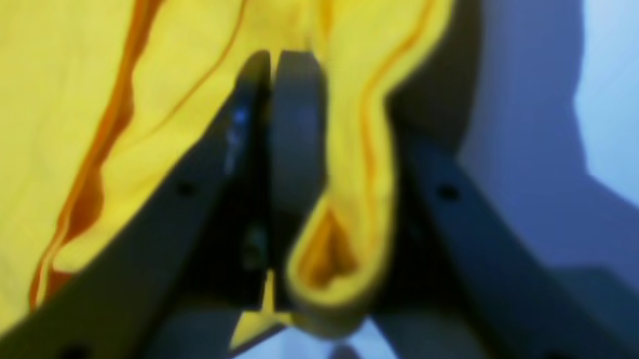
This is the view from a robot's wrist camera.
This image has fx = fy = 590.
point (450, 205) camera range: 8.0 centimeters
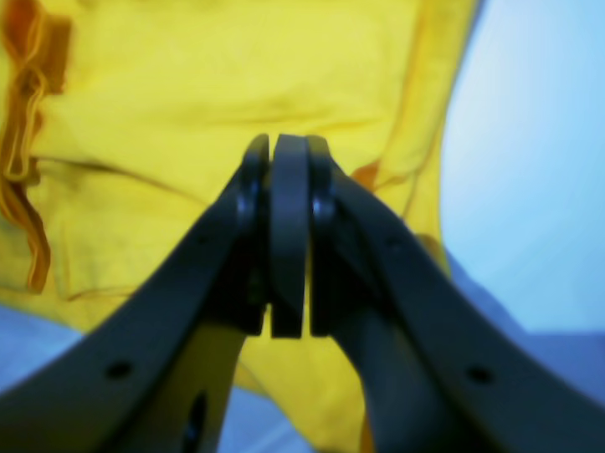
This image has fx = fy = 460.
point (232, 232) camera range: 8.3 centimeters
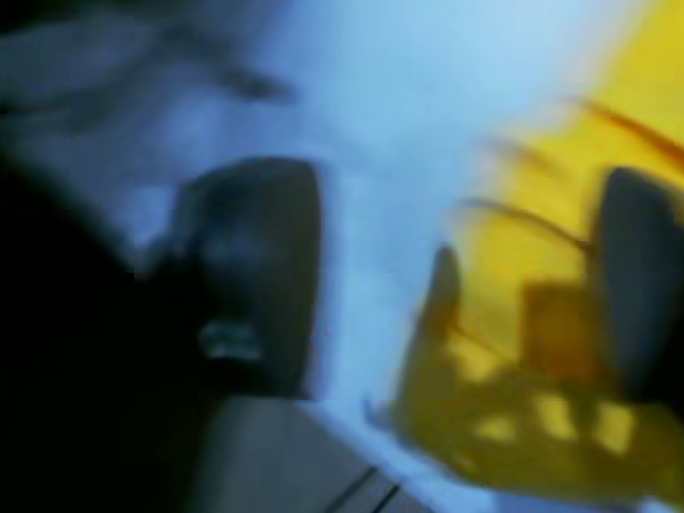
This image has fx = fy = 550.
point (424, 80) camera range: 26.0 centimeters
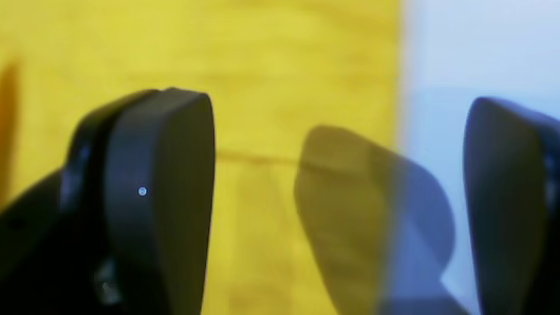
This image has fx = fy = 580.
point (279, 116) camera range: 15.4 centimeters
